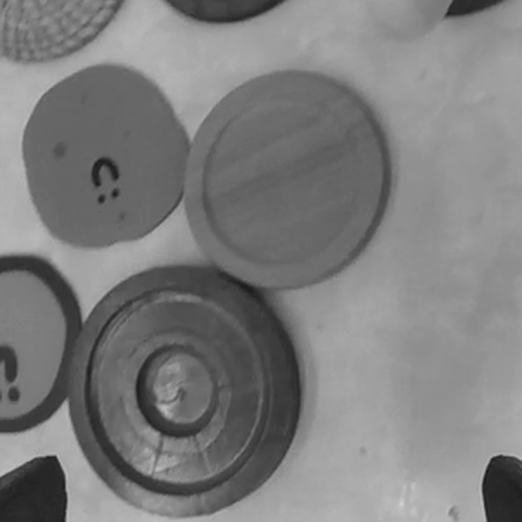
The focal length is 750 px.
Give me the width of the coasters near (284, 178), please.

It measures about 8.8 cm.

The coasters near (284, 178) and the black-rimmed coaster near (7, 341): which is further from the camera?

The black-rimmed coaster.

